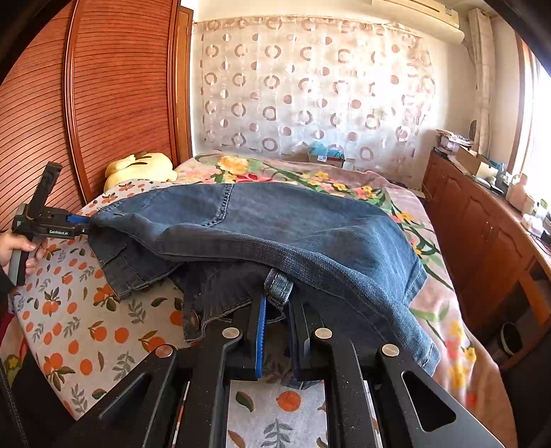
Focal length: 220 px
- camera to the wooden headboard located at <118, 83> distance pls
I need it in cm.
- 64.4cm.
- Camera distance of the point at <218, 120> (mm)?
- 1924mm.
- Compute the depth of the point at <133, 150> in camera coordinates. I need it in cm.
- 87.8cm.
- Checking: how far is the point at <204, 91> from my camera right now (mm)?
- 1782mm.
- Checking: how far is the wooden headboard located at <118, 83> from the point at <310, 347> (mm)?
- 1142mm.
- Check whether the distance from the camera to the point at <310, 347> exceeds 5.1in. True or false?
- False.
